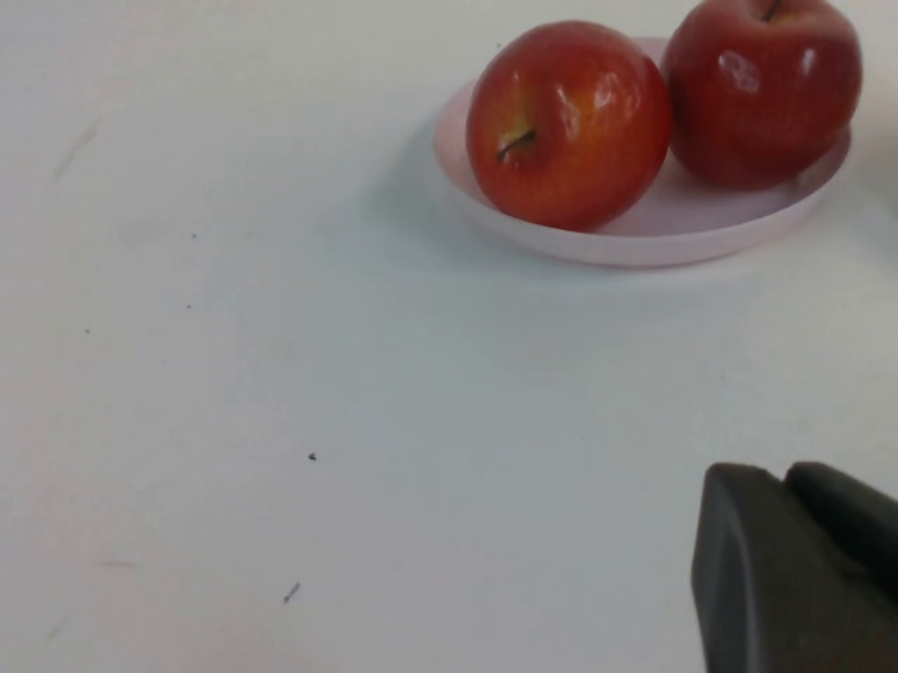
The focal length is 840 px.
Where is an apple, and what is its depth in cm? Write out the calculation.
Position in the image: (568, 115)
Edge pixels: (471, 100), (667, 149)
Size in the image = √((667 - 471)² + (149 - 100)²) = 202 px
True size ≈ 7.7 cm
Distance from the camera = focal length · true size / size in the image = 840 · 7.7 / 202 = 32.0 cm
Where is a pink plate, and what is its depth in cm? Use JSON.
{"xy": [688, 220], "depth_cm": 35.7}
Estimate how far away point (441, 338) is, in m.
0.325
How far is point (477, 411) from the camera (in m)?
0.296
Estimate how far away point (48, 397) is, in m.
0.323
